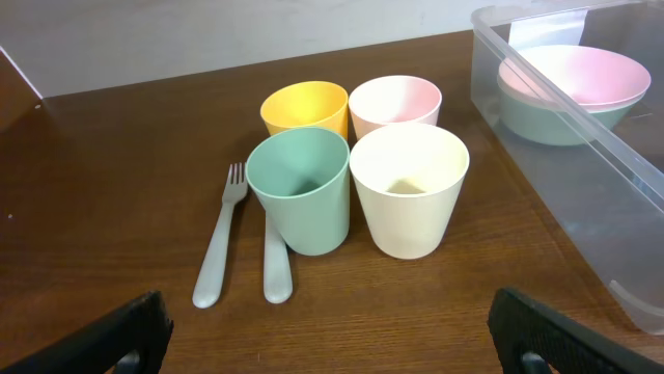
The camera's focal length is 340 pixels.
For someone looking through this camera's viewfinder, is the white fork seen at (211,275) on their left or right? left
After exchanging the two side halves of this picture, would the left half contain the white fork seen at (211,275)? no
